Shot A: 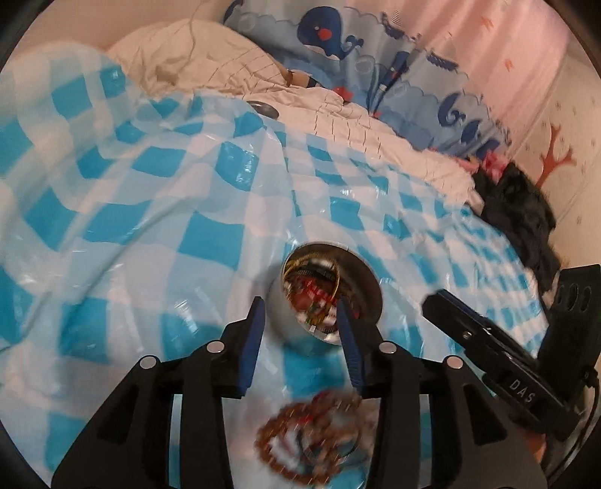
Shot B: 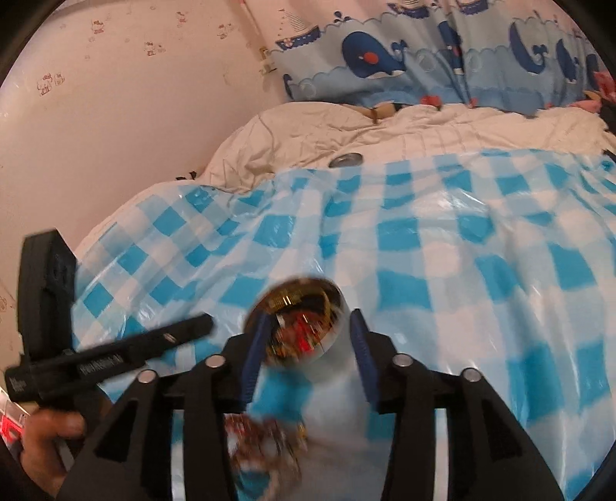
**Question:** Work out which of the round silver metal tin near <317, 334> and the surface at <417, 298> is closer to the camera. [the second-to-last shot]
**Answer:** round silver metal tin near <317, 334>

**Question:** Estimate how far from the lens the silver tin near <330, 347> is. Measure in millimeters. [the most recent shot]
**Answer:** 167

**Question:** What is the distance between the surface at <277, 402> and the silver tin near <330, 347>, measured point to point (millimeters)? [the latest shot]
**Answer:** 80

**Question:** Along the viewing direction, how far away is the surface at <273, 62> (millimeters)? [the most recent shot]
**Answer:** 801

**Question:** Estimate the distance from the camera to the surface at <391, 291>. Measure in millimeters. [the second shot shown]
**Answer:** 209

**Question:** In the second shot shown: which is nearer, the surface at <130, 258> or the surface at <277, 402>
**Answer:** surface at <277, 402>

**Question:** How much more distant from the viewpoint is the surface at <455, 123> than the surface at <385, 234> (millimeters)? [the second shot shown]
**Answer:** 242

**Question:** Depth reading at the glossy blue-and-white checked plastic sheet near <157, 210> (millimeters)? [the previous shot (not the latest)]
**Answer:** 170

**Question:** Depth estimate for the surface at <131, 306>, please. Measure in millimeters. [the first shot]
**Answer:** 139

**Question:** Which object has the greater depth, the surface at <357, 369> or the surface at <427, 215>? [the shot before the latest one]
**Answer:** surface at <427, 215>

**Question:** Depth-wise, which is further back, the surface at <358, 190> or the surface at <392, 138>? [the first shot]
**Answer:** surface at <392, 138>

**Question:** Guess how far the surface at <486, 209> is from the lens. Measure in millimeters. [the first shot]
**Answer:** 696

